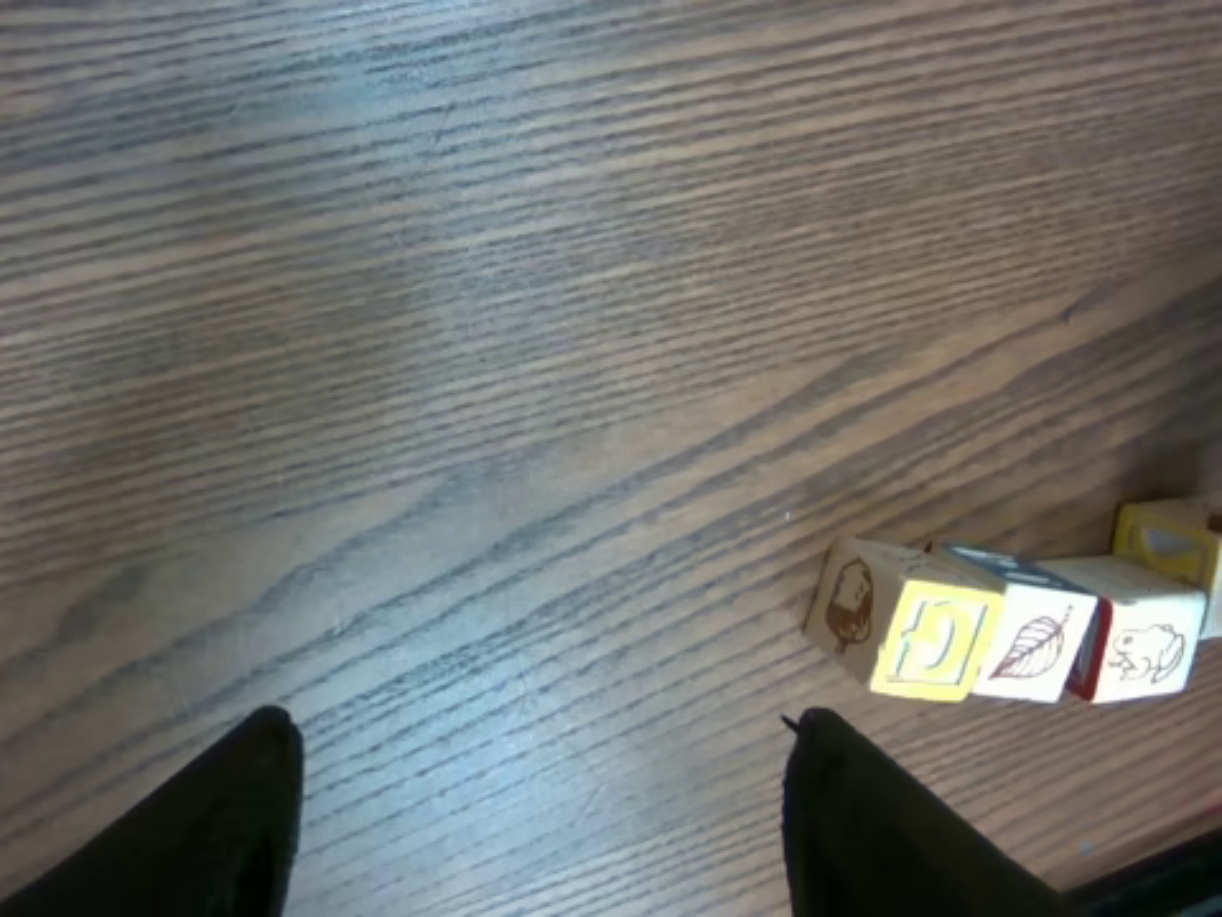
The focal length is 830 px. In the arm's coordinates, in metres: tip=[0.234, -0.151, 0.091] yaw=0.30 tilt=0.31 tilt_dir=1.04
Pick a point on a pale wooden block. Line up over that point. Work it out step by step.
Pale wooden block: pixel (1136, 650)
Where the gripper would land: (428, 498)
Offset right in the image ≈ 0.181 m
Offset up in the image ≈ -0.044 m
Image right, in the arm's axes = (cos(yaw), sin(yaw)) = (cos(0.30), sin(0.30)) = (0.955, 0.296)
Image up, in the arm's axes = (-sin(yaw), cos(yaw)) = (-0.296, 0.955)
Move = offset right · image right + offset up · image up = 0.181 · (0.955, 0.296) + (-0.044) · (-0.296, 0.955) = (0.186, 0.012) m
Goal = tip + move = (0.234, -0.151) + (0.186, 0.012) = (0.420, -0.139) m
Distance to move = √(0.186² + 0.012²) = 0.186 m
Lined up to begin with (within 0.02 m)? 0.186 ≥ 0.02, so no
